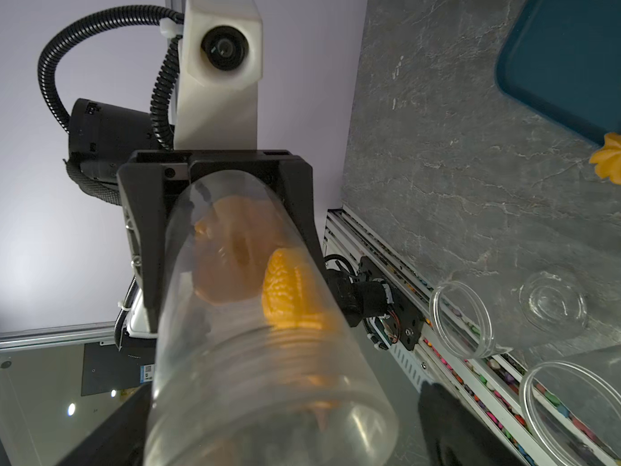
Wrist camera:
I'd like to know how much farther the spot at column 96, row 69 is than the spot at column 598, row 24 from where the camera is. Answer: 25.8 cm
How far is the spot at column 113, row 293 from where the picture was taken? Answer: 70.2 cm
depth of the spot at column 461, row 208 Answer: 42.1 cm
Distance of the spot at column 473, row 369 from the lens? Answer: 42.0 cm
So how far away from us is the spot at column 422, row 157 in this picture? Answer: 48.8 cm
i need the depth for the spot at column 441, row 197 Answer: 45.5 cm
